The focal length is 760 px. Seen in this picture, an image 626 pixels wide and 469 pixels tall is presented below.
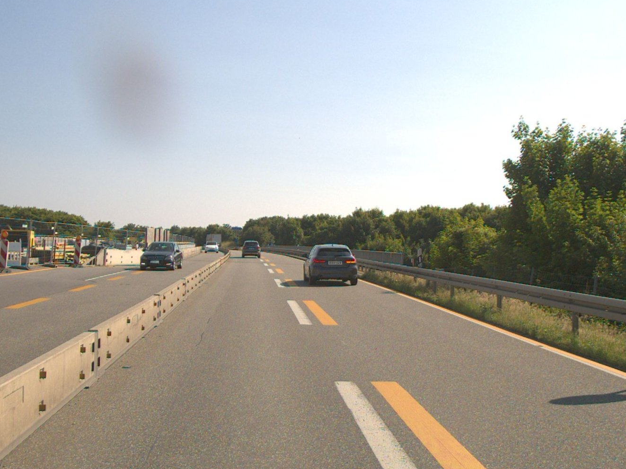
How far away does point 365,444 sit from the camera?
5974 millimetres

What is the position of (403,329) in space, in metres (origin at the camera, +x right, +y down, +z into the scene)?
(1.64, 1.66, 14.05)

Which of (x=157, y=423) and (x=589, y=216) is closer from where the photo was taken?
(x=157, y=423)

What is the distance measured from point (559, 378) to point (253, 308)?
9831 mm

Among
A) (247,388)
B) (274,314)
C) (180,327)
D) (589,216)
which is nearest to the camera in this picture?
(247,388)

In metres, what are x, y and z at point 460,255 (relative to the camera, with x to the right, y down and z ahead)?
(6.84, 0.92, 36.02)

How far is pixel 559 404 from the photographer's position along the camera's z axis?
7707 millimetres

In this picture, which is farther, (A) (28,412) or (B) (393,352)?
(B) (393,352)

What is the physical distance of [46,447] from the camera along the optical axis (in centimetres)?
555

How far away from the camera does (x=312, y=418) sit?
6826 mm

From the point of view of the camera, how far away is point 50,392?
6291 millimetres

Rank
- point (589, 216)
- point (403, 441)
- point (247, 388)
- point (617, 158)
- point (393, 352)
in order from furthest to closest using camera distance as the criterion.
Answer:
1. point (617, 158)
2. point (589, 216)
3. point (393, 352)
4. point (247, 388)
5. point (403, 441)

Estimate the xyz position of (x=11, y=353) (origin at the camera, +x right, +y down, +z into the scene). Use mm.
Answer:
(-4094, 1544, 10163)

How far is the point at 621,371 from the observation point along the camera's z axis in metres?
9.70

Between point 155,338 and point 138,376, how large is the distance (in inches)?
142

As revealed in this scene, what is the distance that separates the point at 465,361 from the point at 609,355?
2.20 m

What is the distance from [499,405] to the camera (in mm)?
7578

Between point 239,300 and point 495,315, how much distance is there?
6.94 m

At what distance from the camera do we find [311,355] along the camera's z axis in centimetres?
1068

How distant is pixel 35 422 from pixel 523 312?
12094 mm

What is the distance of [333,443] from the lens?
20.0ft

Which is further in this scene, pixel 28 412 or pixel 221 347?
pixel 221 347

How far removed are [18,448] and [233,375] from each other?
3626mm
